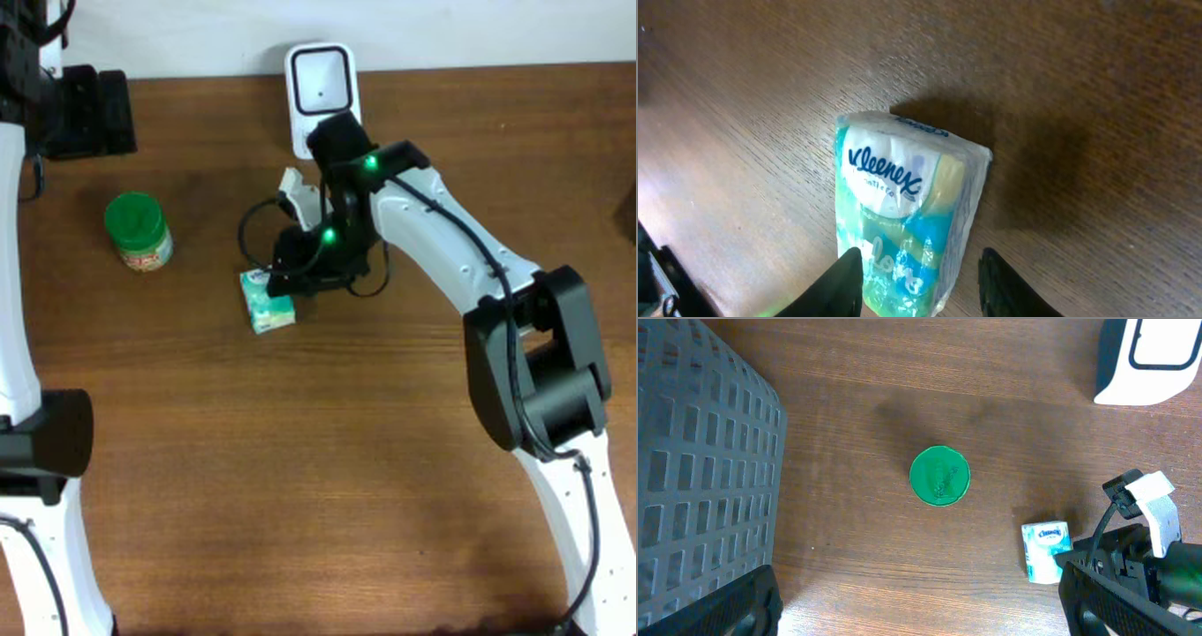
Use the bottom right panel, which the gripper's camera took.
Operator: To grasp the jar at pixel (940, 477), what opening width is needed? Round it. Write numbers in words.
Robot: Seven centimetres.
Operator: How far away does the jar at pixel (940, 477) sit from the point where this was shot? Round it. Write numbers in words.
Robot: Thirty-one centimetres.
